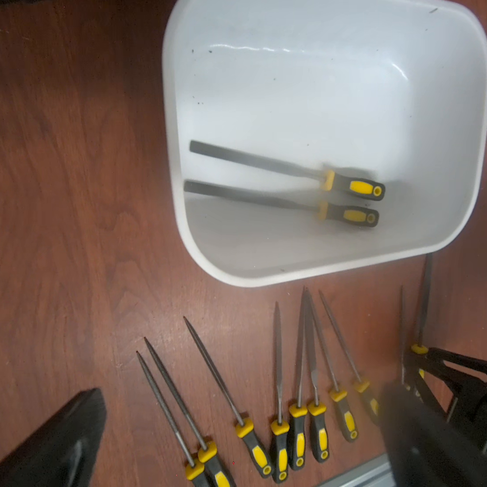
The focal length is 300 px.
Is the white storage box at (169, 93) positioned less than 20 cm from the arm's fingertips? Return a boolean.
Answer: true
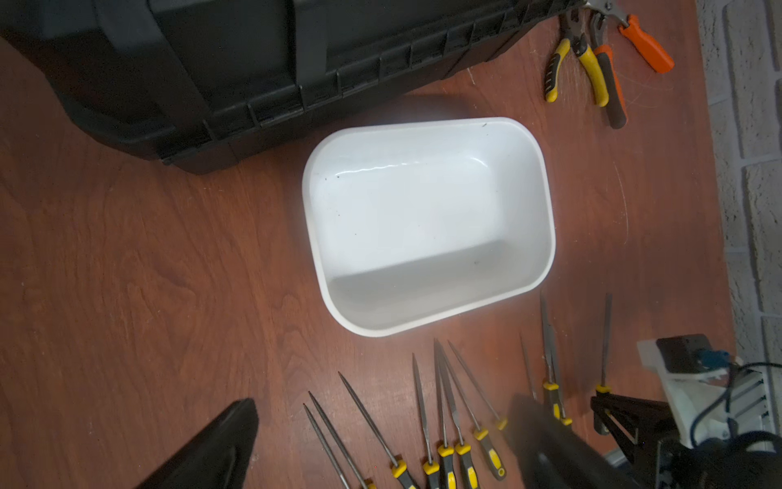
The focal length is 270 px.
Is the empty white storage box at (423, 313) positioned less than 10 cm from the arm's fingertips? Return a boolean.
Answer: false
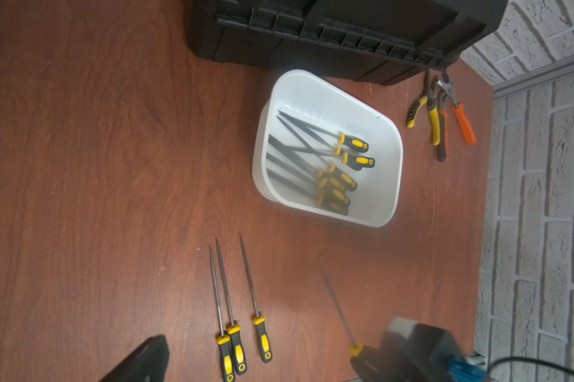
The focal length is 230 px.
Is the white storage box at (377, 199) positioned less than 30 cm from the arm's fingertips? Return a boolean.
Answer: false
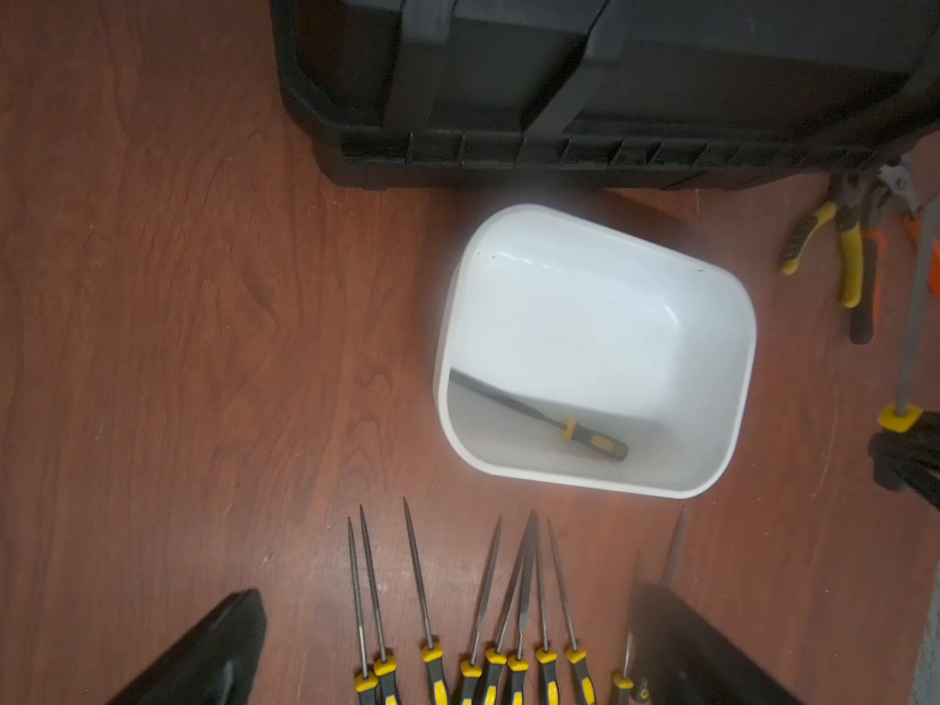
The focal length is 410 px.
Is the storage box at (570, 311) positioned less than 20 cm from the arm's fingertips? Return a boolean.
Answer: false
